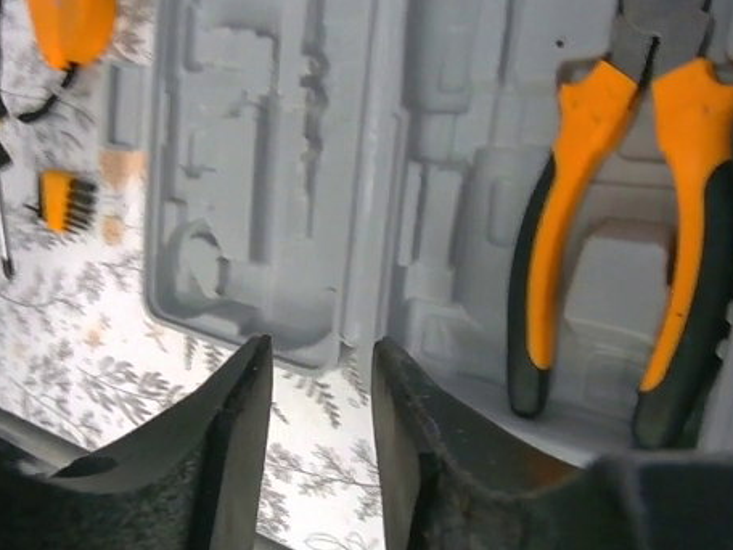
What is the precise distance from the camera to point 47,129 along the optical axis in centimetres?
38.1

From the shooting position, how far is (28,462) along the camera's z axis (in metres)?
0.427

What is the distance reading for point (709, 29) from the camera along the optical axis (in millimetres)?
168

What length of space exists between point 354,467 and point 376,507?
1.9 centimetres

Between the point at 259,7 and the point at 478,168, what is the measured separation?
12.9 cm

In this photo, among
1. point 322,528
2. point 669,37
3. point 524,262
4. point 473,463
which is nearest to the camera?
point 473,463

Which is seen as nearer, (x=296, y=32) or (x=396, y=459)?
(x=396, y=459)

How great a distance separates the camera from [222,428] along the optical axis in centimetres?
9.1

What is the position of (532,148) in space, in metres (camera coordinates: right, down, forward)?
(0.052, -0.040, 0.203)

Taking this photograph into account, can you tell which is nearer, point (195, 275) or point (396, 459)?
point (396, 459)

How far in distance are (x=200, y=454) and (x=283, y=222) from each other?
19.2 cm

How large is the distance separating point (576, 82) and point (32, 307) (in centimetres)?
36.8

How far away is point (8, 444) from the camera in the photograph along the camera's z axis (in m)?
0.439

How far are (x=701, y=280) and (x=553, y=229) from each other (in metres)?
0.041

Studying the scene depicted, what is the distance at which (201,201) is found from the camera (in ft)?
0.953

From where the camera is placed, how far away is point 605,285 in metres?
0.188

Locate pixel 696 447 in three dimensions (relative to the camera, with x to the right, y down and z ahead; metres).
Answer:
(0.092, 0.048, 0.180)

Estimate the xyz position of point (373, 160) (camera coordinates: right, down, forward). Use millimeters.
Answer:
(2, -41, 227)

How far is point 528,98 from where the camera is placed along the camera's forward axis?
0.658 ft

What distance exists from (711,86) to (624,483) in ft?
0.525

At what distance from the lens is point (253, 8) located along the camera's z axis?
27.1 cm

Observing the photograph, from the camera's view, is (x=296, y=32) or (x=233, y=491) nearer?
(x=233, y=491)

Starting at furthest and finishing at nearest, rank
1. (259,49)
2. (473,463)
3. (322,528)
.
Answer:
(322,528) → (259,49) → (473,463)
